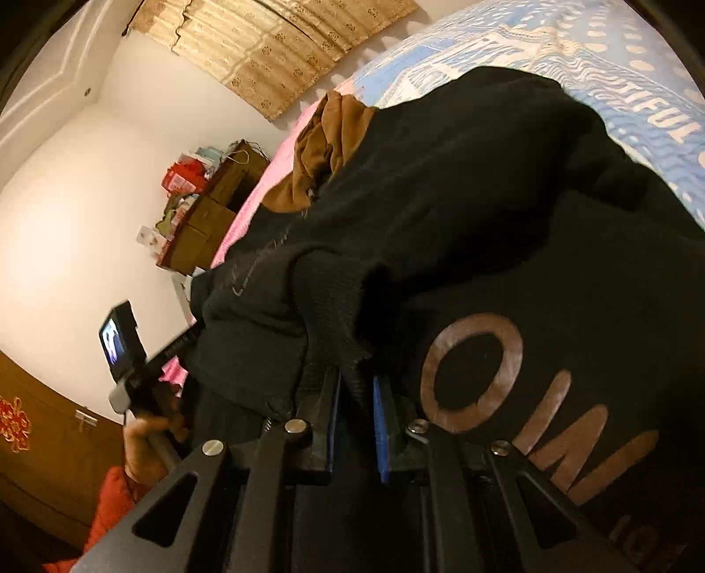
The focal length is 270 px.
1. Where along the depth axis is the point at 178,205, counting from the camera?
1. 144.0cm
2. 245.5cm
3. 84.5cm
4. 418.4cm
1.
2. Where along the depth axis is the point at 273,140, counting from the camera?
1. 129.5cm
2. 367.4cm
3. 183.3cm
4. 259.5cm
3.
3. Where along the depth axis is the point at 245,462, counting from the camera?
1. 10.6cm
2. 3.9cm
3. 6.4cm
3.
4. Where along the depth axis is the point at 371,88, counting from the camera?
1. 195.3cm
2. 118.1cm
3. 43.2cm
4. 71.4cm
3.
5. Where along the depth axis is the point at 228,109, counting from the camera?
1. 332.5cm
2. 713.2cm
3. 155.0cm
3.
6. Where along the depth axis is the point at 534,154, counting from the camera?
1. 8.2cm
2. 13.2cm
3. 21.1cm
1.
